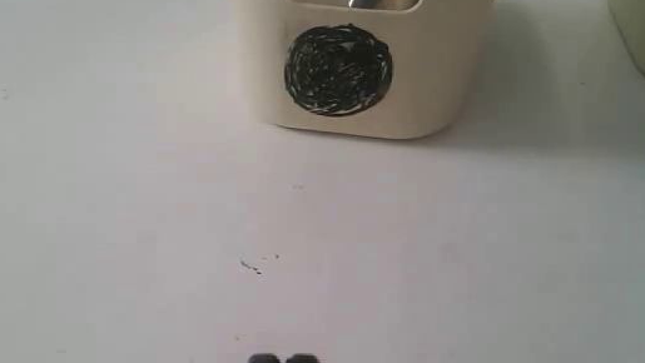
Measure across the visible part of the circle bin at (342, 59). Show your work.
True span: about 14.8 cm
Opposite edges: (241, 50), (477, 50)
Span in pixels = 477 - 241 = 236 px
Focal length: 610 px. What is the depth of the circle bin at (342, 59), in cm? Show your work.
Distance = focal length * true span / span in pixels = 610 * 14.8 / 236 = 38.3 cm
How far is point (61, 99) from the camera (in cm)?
46.1
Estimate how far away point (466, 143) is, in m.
0.43
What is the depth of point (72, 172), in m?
0.40
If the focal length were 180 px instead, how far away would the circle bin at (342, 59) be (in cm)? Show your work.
Distance = focal length * true span / span in pixels = 180 * 14.8 / 236 = 11.3 cm
